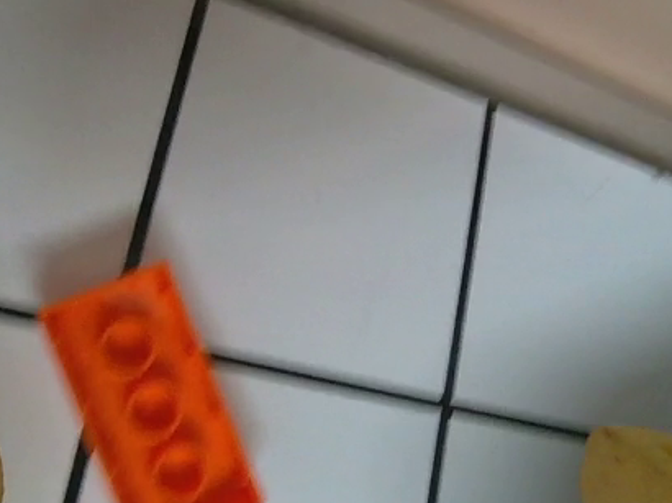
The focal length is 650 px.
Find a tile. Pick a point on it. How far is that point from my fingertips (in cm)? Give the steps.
Where the fingertips would meet: pixel (290, 456), depth ≈ 9.4 cm
Tile: pixel (317, 217), depth ≈ 18.4 cm
Ahead = object depth - fingertip depth = 18.4 - 9.4 = 9.0 cm
Right of the fingertips ≈ 0.9 cm
Down from the fingertips ≈ -3.5 cm
Straight-line distance = sqrt(ahead^2 + right^2 + down^2) = sqrt(9.0^2 + 0.9^2 + (-3.5)^2) = 9.7 cm
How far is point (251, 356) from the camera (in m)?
0.172
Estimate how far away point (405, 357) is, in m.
0.189
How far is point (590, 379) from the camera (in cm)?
21.3
